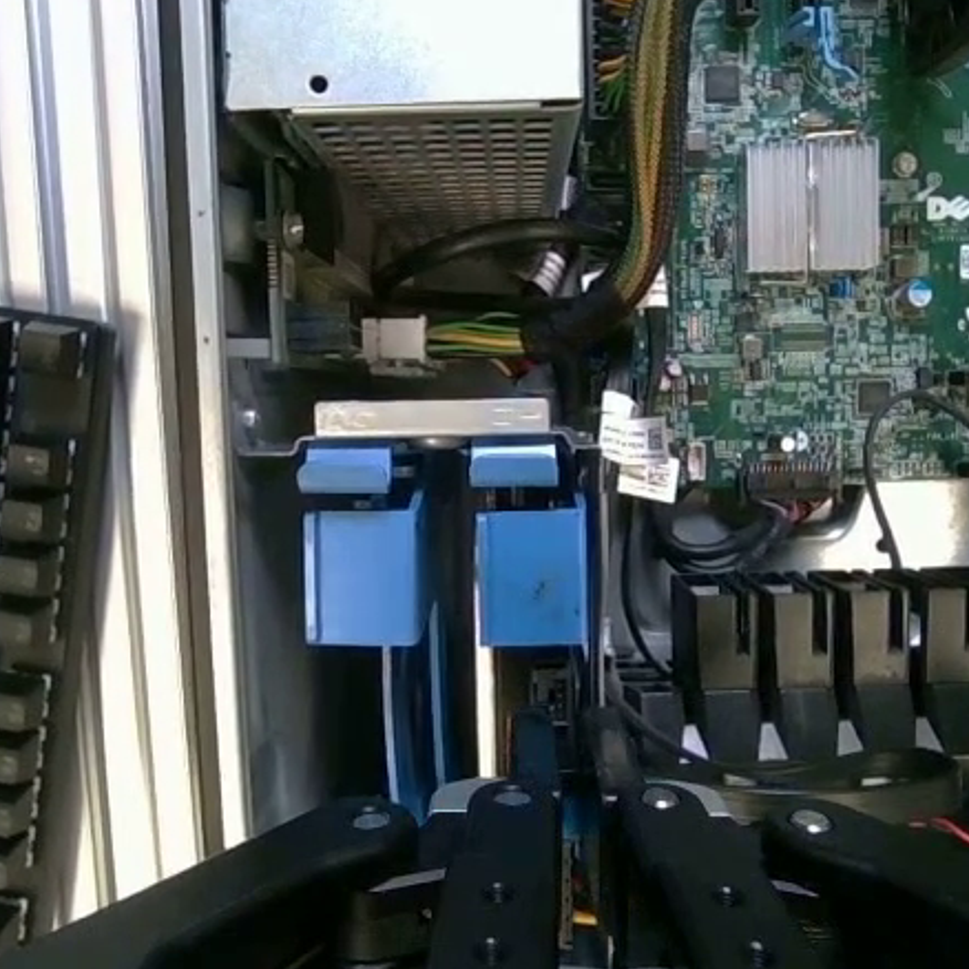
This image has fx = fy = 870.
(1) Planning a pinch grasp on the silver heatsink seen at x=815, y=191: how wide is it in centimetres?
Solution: For the silver heatsink seen at x=815, y=191, the width is 4.4 cm.
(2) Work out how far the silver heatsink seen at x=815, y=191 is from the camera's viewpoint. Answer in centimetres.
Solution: The silver heatsink seen at x=815, y=191 is at a depth of 28.9 cm.
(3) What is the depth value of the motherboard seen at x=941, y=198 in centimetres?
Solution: In camera coordinates, the motherboard seen at x=941, y=198 has a depth of 29.6 cm.
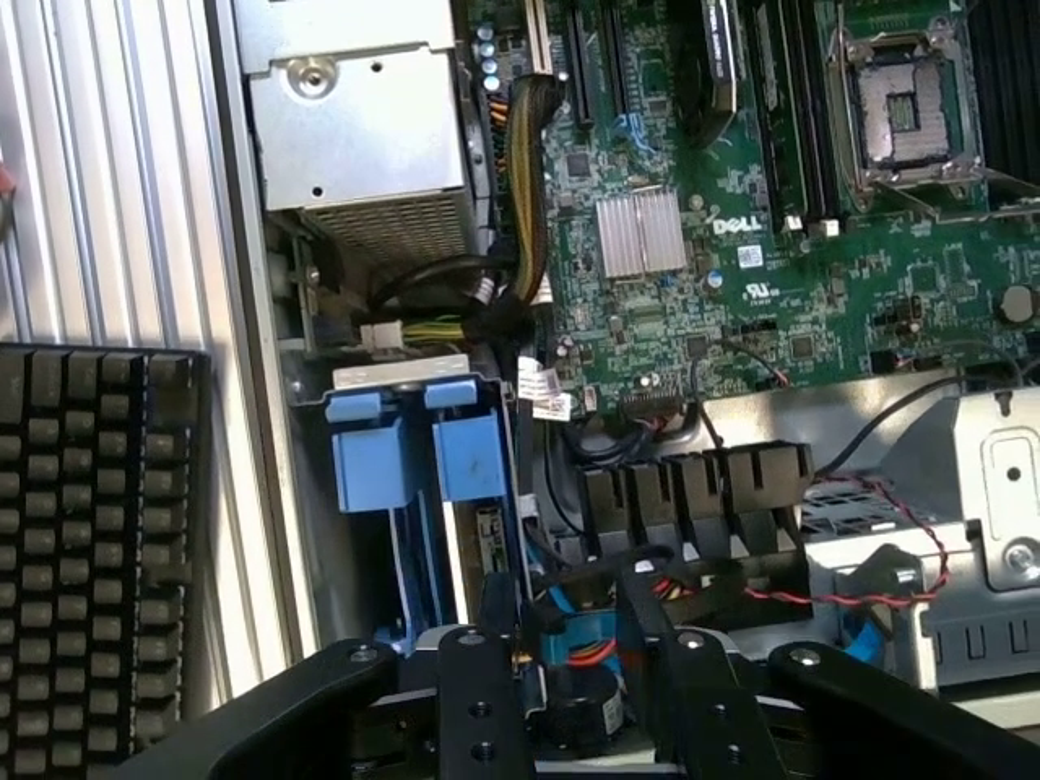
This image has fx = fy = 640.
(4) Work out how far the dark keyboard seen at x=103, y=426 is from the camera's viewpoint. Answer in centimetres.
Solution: The dark keyboard seen at x=103, y=426 is at a depth of 33.4 cm.
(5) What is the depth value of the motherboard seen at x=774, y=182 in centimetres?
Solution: In camera coordinates, the motherboard seen at x=774, y=182 has a depth of 34.6 cm.
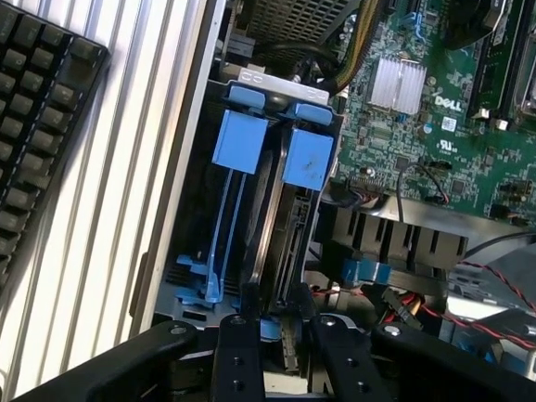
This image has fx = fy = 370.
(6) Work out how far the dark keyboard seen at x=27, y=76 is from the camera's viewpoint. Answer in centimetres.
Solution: The dark keyboard seen at x=27, y=76 is at a depth of 27.6 cm.
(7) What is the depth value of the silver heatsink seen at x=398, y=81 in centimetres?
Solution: In camera coordinates, the silver heatsink seen at x=398, y=81 has a depth of 31.6 cm.
